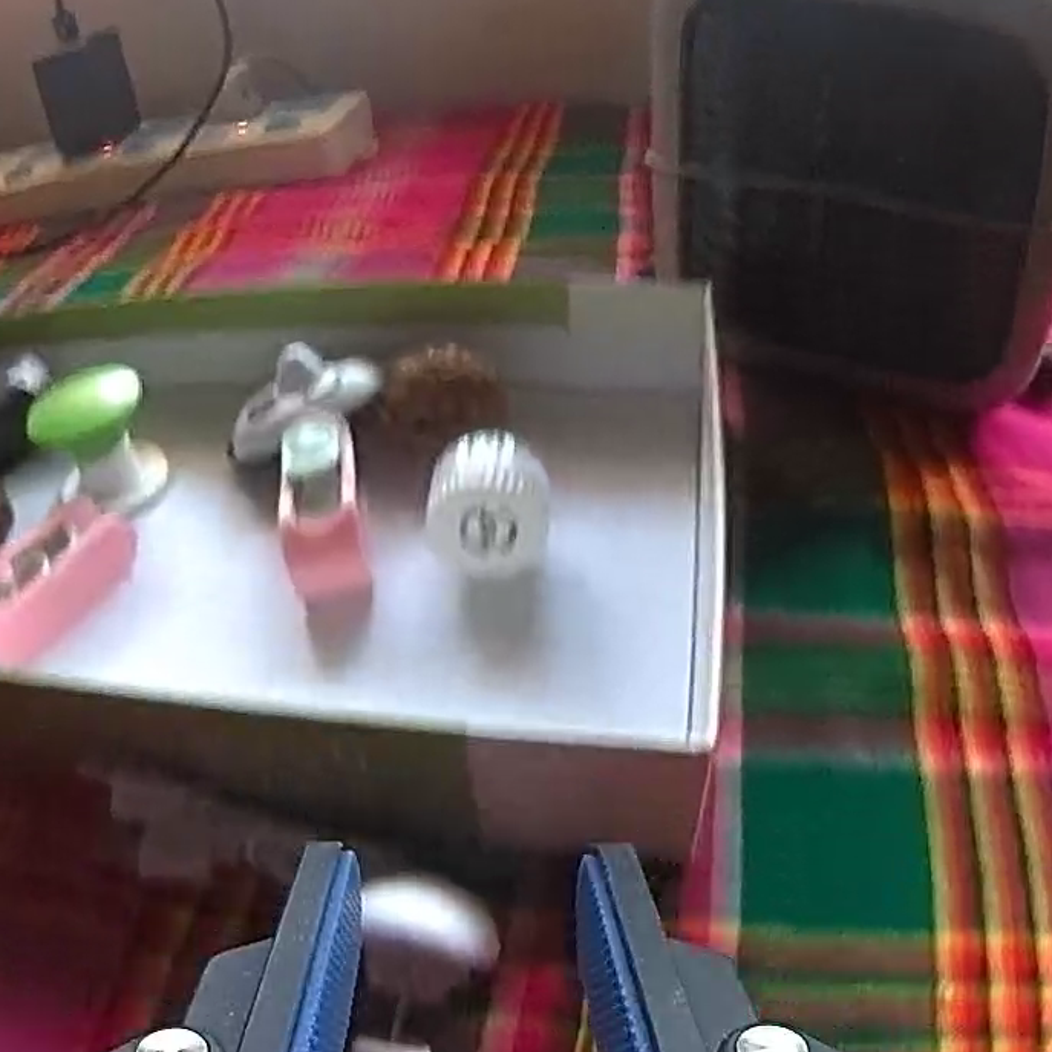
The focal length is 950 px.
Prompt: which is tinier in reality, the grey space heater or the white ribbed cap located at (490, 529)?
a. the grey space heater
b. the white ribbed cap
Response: b.

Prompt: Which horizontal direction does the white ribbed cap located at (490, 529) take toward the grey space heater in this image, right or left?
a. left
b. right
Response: b.

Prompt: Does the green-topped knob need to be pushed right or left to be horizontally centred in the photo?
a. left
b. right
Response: b.

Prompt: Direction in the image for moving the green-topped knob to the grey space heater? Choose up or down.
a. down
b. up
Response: b.

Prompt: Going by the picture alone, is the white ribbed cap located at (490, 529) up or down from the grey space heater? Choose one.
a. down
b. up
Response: a.

